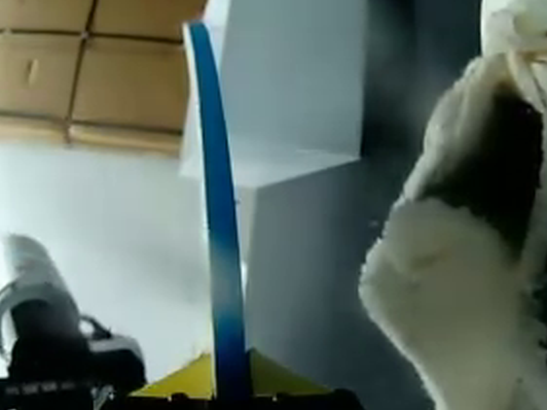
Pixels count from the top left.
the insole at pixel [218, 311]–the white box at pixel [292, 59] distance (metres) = 0.310
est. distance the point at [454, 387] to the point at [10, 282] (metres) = 0.371
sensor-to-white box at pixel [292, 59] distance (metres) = 0.361
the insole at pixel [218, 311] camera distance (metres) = 0.098
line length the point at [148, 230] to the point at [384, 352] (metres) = 1.312
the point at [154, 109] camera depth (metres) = 1.373
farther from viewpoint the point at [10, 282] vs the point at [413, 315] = point at [10, 282]
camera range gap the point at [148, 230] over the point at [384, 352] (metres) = 1.191
